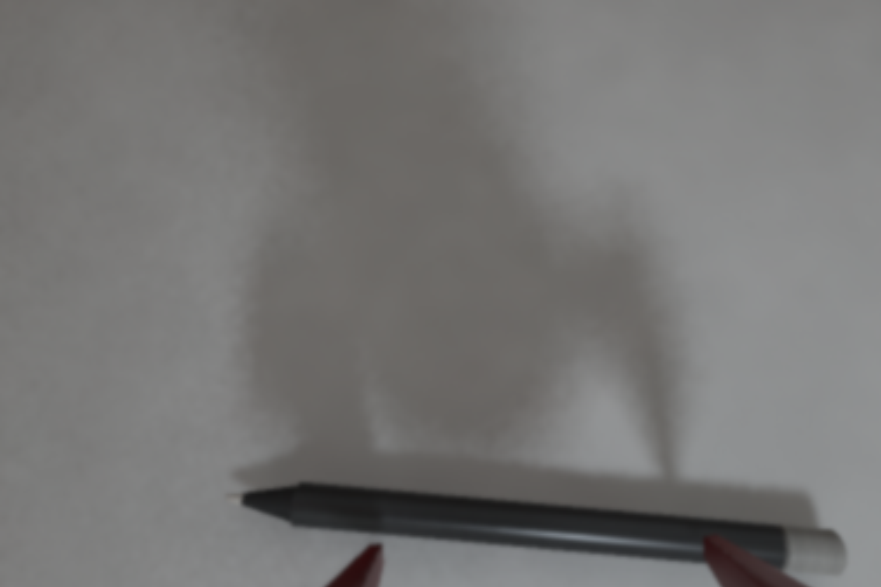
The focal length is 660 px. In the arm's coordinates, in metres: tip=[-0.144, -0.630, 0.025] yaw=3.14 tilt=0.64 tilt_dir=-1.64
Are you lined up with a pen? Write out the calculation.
Pen: pixel (543, 525)
Where the gripper would land, going straight down: (536, 566)
Offset right in the picture ≈ 0.001 m
Offset up in the picture ≈ 0.006 m
Picture right, in the arm's axes = (cos(yaw), sin(yaw)) = (cos(3.14), sin(3.14)) = (-1.000, 0.002)
Picture up, in the arm's axes = (-sin(yaw), cos(yaw)) = (-0.002, -1.000)
Move = offset right × picture right + offset up × picture up = 0.001 × (-1.000, 0.002) + 0.006 × (-0.002, -1.000) = (-0.001, -0.006) m
Target = tip + move = (-0.144, -0.630) + (-0.001, -0.006) = (-0.145, -0.636) m
Distance to move = √((-0.001)² + (-0.006)²) = 0.006 m
Lined up (within 0.02 m)? 0.006 < 0.02, so yes
